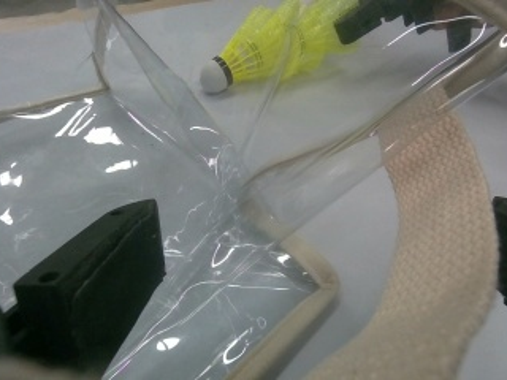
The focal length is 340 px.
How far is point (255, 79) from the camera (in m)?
0.298
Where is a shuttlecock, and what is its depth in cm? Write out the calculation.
Position in the image: (247, 59)
Endpoints: (236, 32), (276, 67)
Apparent span = √((276 − 236)² + (67 − 32)²) = 53 px
True span ≈ 4.4 cm
Distance = focal length × true span / apparent span = 340 × 4.4 / 53 = 28.2 cm
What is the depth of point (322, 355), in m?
0.145
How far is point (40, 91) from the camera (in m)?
0.262
